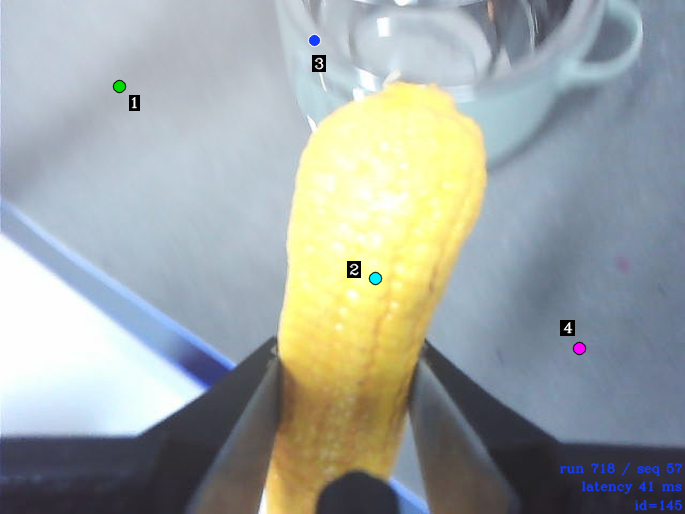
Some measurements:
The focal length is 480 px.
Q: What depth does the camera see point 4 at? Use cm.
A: 40.0 cm
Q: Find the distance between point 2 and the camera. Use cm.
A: 9.4 cm
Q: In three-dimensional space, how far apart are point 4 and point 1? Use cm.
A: 49.7 cm
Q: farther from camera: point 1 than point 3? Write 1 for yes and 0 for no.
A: 1
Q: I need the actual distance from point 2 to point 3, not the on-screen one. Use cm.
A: 28.8 cm
